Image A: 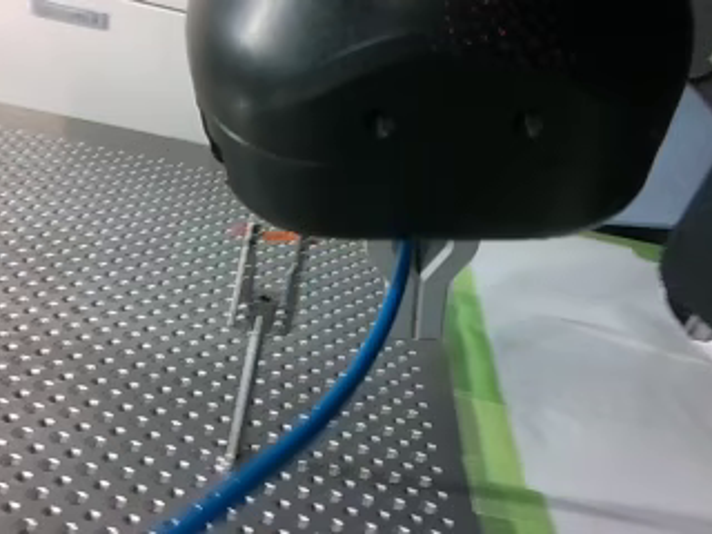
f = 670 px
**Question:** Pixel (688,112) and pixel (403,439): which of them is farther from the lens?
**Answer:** pixel (688,112)

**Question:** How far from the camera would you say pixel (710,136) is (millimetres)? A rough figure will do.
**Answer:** 1020 millimetres

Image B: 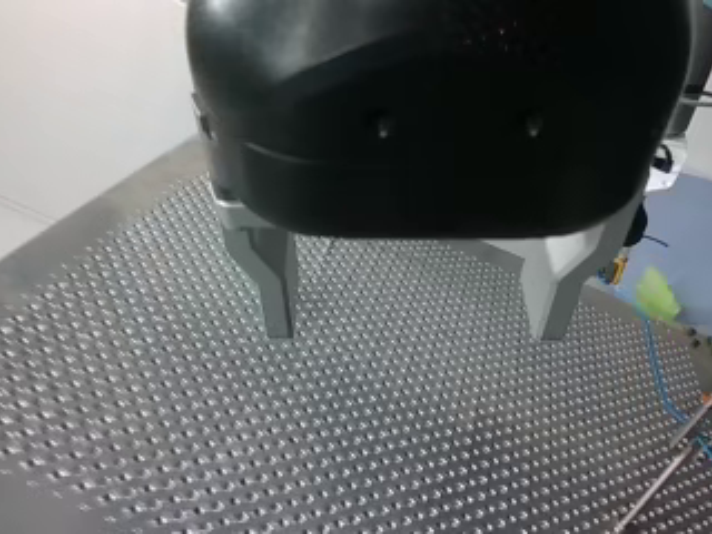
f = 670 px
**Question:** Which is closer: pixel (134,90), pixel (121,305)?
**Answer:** pixel (121,305)

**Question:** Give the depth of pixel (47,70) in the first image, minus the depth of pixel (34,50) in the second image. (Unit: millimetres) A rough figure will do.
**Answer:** -406 millimetres

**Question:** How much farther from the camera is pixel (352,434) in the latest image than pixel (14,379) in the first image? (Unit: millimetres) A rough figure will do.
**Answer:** 183 millimetres

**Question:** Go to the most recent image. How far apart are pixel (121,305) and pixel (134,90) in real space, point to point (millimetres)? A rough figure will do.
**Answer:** 1083 millimetres

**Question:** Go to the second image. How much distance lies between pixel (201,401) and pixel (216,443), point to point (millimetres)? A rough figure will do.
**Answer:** 47 millimetres

